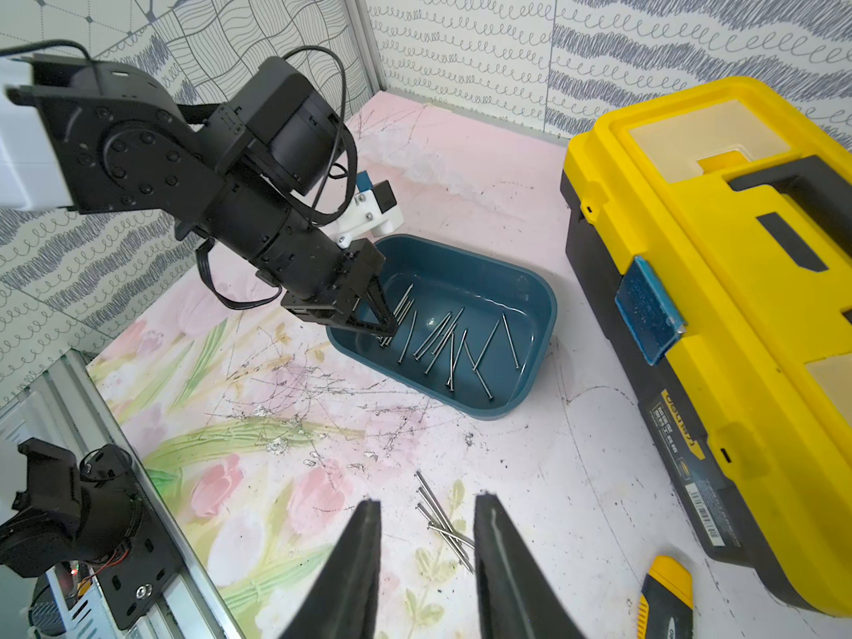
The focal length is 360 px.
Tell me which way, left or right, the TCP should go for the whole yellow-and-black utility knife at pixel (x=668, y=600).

right

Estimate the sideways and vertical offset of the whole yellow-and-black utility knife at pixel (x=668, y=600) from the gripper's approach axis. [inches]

right 7.5in, down 8.9in

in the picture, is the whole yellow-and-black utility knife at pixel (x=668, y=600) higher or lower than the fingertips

lower

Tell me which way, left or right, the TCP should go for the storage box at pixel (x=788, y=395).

right

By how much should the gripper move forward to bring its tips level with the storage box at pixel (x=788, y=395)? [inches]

3.6in

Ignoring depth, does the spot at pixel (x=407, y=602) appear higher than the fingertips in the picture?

no

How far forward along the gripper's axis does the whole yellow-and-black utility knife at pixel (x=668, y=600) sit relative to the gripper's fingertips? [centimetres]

9.6cm

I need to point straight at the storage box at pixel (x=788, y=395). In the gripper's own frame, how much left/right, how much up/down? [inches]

right 7.6in, down 1.4in

